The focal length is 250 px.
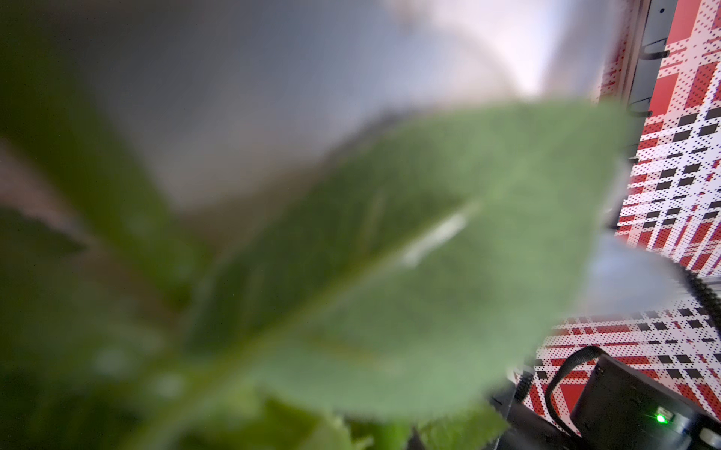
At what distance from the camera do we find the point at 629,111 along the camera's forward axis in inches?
16.40

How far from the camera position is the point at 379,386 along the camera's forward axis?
7.4 cm

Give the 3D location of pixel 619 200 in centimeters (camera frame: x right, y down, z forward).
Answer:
(54.7, -4.4, 54.2)

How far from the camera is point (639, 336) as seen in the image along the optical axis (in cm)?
69.1

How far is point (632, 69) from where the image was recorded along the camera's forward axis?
388 millimetres

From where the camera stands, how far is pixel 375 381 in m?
0.08

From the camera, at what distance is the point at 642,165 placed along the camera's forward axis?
51.1cm

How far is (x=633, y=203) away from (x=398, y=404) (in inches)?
30.53

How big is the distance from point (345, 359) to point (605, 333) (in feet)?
3.22

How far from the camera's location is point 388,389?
0.08m

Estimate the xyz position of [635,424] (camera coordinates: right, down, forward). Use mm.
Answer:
(186, 130, 173)

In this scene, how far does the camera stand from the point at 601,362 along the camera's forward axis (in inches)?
8.07

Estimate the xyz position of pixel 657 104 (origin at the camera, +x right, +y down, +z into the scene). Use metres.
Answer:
(0.509, -0.192, 0.439)

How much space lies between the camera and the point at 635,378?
0.18 m
